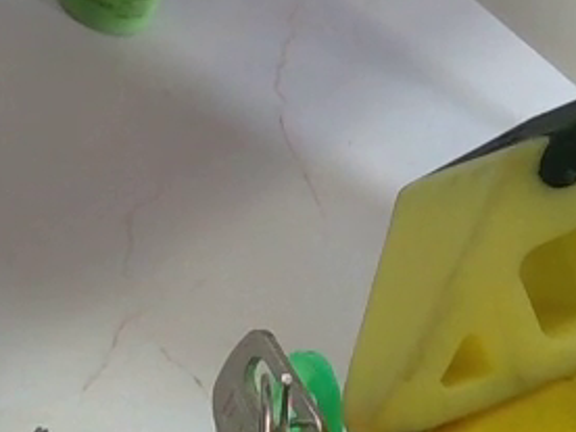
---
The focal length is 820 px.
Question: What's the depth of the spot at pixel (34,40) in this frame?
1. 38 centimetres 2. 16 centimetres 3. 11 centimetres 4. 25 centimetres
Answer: 1.

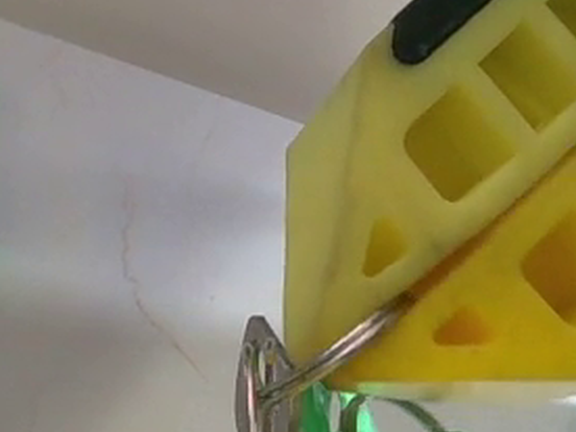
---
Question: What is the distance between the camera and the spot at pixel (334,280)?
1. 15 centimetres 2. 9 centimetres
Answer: 2.

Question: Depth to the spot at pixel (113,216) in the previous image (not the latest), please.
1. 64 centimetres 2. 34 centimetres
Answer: 2.

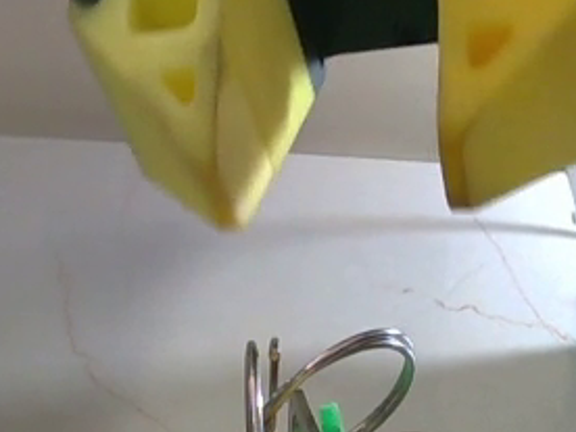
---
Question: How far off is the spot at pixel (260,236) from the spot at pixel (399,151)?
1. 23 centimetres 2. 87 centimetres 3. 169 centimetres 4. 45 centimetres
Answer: 1.

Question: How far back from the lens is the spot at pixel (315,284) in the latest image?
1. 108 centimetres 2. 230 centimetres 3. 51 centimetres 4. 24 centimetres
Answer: 3.

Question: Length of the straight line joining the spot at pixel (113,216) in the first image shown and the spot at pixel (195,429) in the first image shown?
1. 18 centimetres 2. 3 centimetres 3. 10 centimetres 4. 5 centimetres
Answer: 3.

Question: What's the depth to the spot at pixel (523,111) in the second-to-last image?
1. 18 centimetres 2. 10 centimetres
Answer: 2.

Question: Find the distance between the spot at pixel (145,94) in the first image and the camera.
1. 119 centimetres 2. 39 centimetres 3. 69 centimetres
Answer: 2.

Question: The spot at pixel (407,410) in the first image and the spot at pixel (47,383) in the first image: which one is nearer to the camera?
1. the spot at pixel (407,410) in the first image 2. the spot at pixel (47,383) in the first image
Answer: 1.

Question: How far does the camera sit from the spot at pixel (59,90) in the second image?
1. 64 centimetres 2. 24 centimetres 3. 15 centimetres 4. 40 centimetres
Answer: 1.

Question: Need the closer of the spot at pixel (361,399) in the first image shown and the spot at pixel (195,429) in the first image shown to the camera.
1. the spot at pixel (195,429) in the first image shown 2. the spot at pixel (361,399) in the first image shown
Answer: 2.

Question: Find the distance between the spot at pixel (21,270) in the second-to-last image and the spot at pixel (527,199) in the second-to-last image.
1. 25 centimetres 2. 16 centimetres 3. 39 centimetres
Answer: 3.

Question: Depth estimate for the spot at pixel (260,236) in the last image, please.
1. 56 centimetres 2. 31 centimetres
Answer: 1.

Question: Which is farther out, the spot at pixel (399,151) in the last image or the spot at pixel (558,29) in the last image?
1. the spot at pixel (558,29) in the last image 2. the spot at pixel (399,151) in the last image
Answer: 2.

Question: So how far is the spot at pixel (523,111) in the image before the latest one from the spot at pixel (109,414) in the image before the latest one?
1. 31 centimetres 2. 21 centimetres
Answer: 1.

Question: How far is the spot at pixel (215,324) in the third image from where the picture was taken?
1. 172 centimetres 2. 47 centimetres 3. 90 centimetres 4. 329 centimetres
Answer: 2.

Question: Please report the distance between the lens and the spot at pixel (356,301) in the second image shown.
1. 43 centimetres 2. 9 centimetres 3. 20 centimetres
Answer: 2.

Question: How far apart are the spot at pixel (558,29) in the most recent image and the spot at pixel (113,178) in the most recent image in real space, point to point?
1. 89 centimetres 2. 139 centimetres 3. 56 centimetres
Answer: 3.

